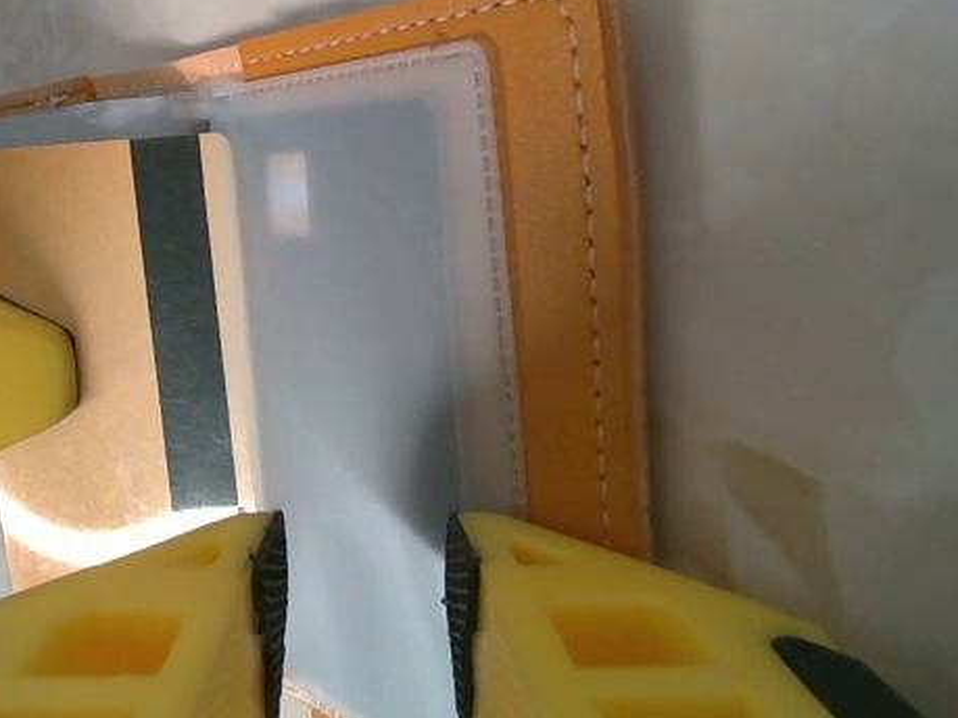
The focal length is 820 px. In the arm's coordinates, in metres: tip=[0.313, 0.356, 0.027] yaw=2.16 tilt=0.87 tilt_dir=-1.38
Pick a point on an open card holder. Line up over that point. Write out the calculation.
Open card holder: at (562, 257)
Going straight down, the gripper lands at: (419, 528)
Error right in the image ≈ 0.018 m
Error up in the image ≈ 0.035 m
Image right, in the arm's axes = (cos(yaw), sin(yaw)) = (cos(2.16), sin(2.16)) = (-0.556, 0.831)
Image up, in the arm's axes = (-sin(yaw), cos(yaw)) = (-0.831, -0.556)
Move = error right * image right + error up * image up = 0.018 * (-0.556, 0.831) + 0.035 * (-0.831, -0.556) = (-0.039, -0.005) m
New position = tip + move = (0.313, 0.356) + (-0.039, -0.005) = (0.274, 0.351) m
Length of the move = sqrt((-0.039)^2 + (-0.005)^2) = 0.039 m
Lined up already (within 0.02 m)? 0.039 >= 0.02, so no
